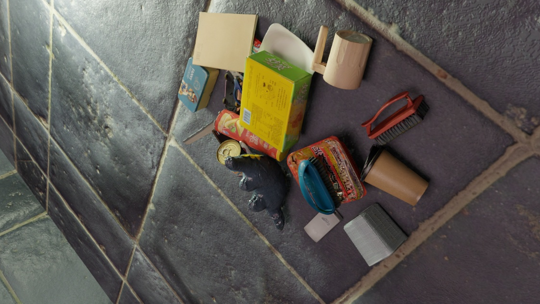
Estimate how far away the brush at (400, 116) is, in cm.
93.2
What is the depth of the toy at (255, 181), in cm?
121.5
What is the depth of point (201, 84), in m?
1.293
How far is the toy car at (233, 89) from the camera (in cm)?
124.7
